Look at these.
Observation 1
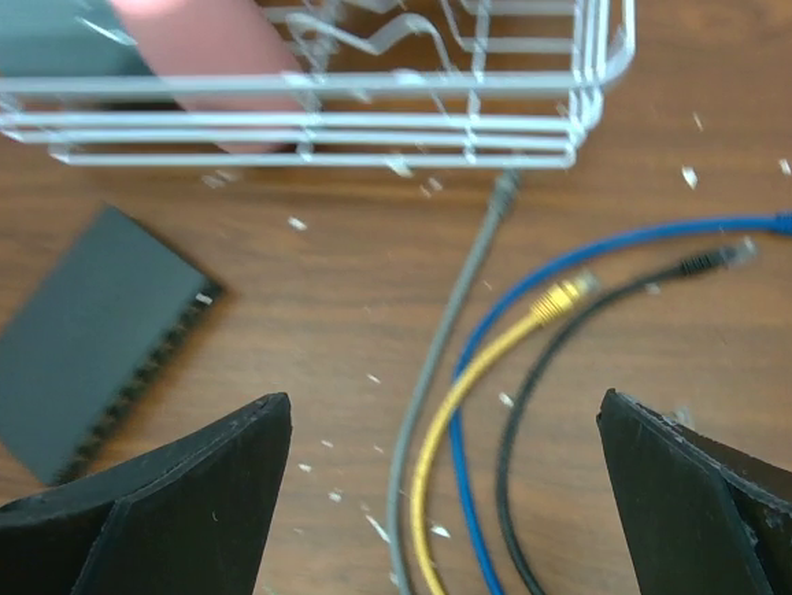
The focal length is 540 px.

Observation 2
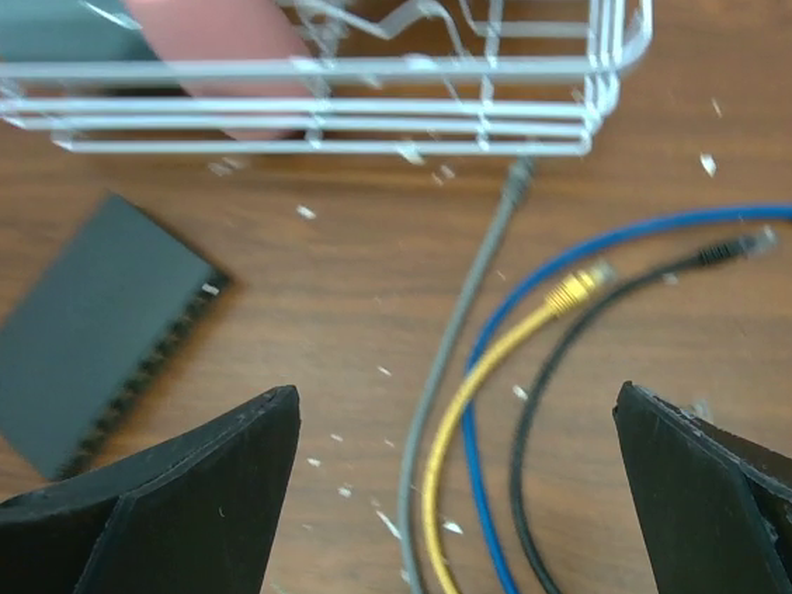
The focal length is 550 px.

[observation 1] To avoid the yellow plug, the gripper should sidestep left.
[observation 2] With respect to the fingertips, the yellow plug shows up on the right side of the frame.
